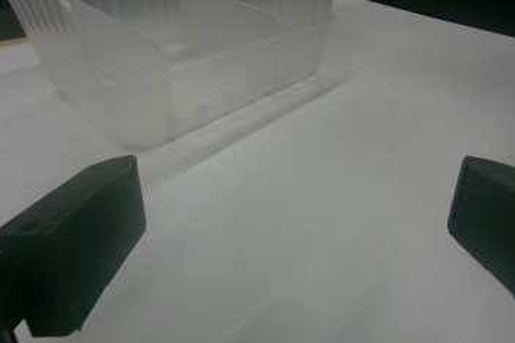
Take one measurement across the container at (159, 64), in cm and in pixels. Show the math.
Real size ≈ 22.5 cm
Opposite edges: (47, 73), (312, 73)
Size in pixels = 312 - 47 = 265 px
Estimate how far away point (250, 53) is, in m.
0.23
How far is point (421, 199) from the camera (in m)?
0.20
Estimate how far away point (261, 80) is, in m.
0.26
